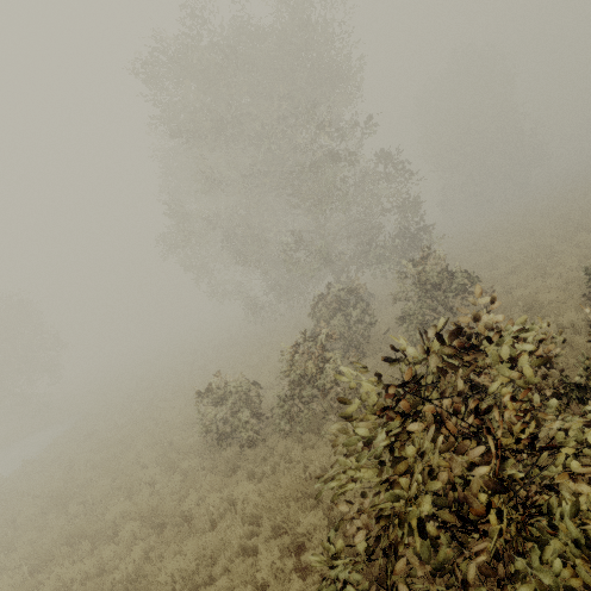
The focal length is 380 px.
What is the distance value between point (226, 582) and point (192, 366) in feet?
73.3

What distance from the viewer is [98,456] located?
15.9m

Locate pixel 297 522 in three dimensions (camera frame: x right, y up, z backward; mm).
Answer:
(41, -4160, -6875)

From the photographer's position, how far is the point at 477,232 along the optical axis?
30345 millimetres

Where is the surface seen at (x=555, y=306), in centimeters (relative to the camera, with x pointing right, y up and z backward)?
(757, -34, -1064)

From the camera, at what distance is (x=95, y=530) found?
9.88m

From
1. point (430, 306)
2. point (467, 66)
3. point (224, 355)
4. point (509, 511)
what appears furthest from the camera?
point (467, 66)

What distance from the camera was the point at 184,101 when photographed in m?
19.1

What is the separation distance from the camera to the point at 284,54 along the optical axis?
1982 centimetres

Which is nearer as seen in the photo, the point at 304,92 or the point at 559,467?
the point at 559,467

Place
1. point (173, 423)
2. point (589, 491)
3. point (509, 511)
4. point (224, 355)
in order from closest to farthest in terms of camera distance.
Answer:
point (589, 491)
point (509, 511)
point (173, 423)
point (224, 355)

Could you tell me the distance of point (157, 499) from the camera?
9.97 metres

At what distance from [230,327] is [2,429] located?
77.0 feet

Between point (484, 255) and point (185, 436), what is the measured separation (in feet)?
57.7

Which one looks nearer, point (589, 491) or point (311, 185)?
point (589, 491)

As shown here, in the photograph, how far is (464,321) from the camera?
4220 mm

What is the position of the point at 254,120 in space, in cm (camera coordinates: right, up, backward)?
(-192, 832, -1861)

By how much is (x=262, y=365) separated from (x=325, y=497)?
34.8 feet

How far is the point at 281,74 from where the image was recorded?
20615mm

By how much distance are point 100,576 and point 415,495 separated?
9031mm

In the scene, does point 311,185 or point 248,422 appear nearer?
point 248,422

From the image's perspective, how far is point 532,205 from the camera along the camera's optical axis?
31.7 m

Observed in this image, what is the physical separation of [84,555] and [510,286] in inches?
628
